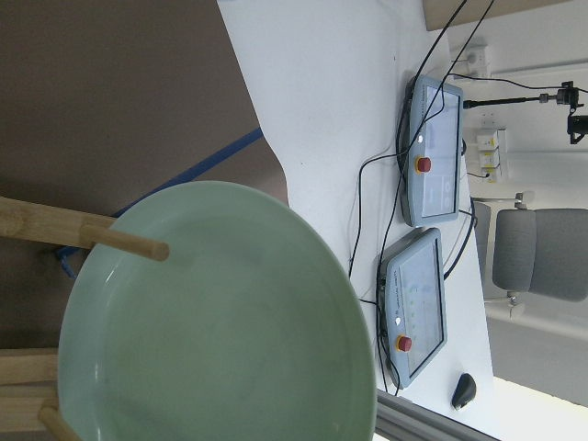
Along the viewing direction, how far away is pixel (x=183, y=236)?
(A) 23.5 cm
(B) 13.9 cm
A
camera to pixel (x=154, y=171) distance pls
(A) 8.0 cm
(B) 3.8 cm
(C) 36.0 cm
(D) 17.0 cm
C
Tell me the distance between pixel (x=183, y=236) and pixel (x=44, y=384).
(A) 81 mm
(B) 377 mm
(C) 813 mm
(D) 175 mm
D
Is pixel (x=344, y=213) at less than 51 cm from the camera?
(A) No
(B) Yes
A
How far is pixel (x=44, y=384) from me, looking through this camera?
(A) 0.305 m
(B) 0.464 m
A
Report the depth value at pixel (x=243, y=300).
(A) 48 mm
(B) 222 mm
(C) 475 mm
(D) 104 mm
B
